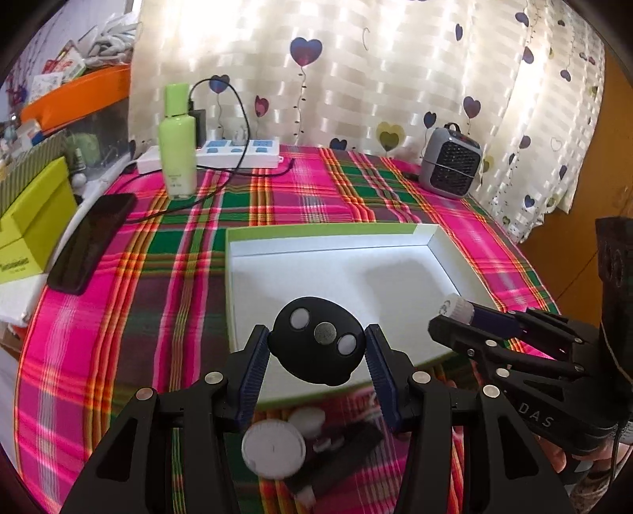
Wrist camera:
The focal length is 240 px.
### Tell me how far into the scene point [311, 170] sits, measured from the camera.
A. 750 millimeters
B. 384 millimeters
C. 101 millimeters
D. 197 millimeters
B.

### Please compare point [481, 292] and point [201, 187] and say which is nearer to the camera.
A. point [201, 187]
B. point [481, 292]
B.

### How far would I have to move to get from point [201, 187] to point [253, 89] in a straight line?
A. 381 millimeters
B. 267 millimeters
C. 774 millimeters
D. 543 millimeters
B.

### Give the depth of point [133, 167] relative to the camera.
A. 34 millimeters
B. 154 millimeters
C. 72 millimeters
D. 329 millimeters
D.

